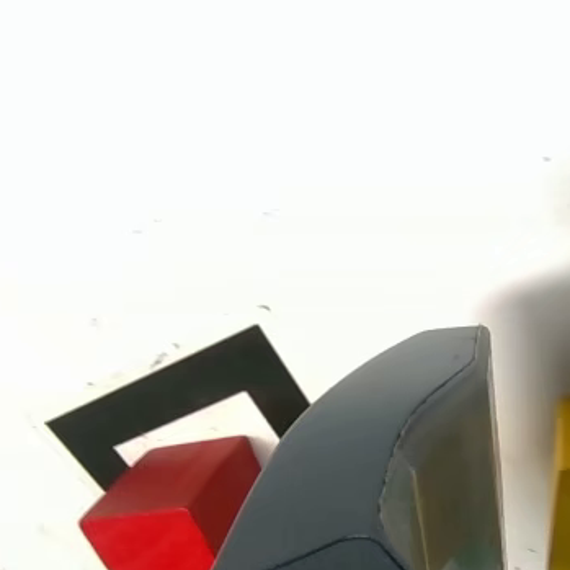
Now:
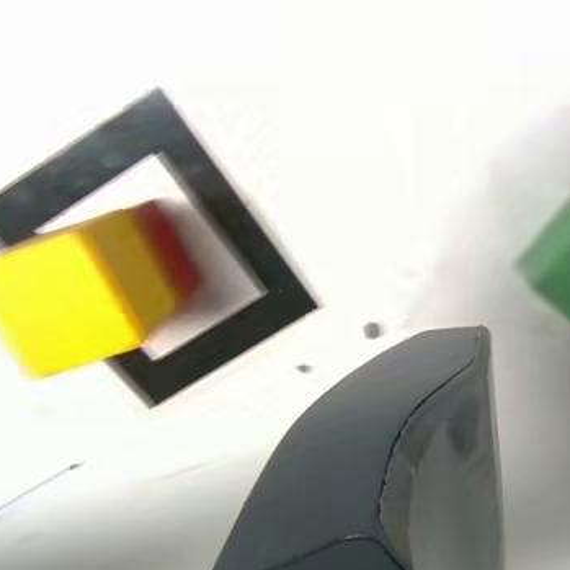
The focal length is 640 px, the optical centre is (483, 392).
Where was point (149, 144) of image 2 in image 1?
[240, 382]
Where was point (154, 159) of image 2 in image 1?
[245, 396]
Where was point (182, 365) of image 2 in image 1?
out of view
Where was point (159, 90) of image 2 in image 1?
[257, 328]
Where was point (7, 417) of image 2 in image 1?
out of view
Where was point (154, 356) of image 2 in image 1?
out of view
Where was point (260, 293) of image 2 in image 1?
hidden
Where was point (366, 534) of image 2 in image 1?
on the gripper
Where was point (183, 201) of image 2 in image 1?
[272, 442]
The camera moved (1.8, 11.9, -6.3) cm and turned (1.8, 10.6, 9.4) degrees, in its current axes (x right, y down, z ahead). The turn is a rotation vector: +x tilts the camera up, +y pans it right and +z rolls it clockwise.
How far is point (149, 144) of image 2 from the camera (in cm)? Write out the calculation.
Match in image 1: (240, 382)
Lens distortion: small
With the camera's turn undone = (240, 382) rotated by (-1.8, -10.6, -9.4) degrees = (96, 456)
Parallax in y = 456 - 144 = 312 px
Pixels from centre = 456 - 392 = 64 px
Depth = (focal length * move down - pixels from centre * move ahead) / parallax = (640 * 11.9 - 64 * (-6.3)) / 312 = (7616 - (-403.2)) / 312 = 8019.2 / 312 = 25.7 cm
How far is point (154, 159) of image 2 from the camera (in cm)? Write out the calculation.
Match in image 1: (245, 396)
Lens distortion: small
With the camera's turn undone = (245, 396) rotated by (-1.8, -10.6, -9.4) degrees = (105, 470)
Parallax in y = 470 - 159 = 311 px
Pixels from centre = 470 - 392 = 78 px
Depth = (focal length * move down - pixels from centre * move ahead) / parallax = (640 * 11.9 - 78 * (-6.3)) / 311 = (7616 - (-491.4)) / 311 = 8107.4 / 311 = 26.1 cm
